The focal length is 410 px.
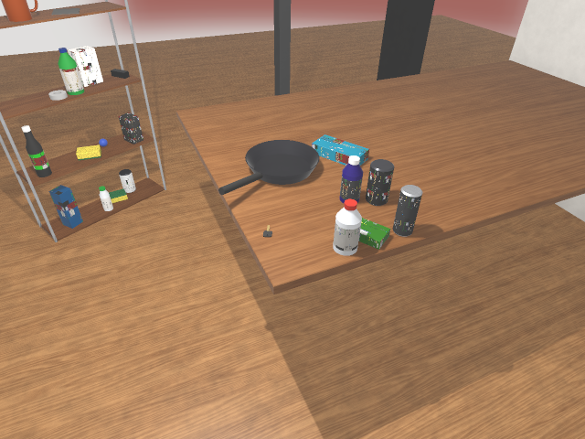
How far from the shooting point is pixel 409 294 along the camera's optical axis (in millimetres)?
1754

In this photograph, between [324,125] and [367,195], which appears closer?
[367,195]

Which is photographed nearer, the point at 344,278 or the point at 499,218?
the point at 499,218

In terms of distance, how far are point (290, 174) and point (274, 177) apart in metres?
0.091

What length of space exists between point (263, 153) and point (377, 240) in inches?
22.00

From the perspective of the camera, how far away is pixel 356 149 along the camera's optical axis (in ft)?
4.527

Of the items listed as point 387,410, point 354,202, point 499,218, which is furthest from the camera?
point 387,410

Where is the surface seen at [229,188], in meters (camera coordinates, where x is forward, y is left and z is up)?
(1.135, 0.174, 0.085)

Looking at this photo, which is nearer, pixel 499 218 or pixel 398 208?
pixel 398 208

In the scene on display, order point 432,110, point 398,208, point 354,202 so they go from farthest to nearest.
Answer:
1. point 432,110
2. point 398,208
3. point 354,202

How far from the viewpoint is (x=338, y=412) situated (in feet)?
4.396

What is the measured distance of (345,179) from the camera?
1153mm

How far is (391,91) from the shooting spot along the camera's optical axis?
6.329 ft

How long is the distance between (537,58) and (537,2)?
0.274 metres

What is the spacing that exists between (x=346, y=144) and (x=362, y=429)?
92.9cm

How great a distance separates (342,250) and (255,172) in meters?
0.414

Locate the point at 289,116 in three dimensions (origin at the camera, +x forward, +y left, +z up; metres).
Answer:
(1.680, 0.013, 0.423)

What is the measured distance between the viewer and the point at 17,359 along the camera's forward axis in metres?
1.475

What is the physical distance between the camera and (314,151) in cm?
135.9

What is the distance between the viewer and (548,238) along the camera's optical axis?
206.5cm

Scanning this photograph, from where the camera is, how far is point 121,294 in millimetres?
1725

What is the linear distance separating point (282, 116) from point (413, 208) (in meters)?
0.839

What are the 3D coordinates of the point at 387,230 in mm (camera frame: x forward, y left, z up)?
(1060, -245, -30)
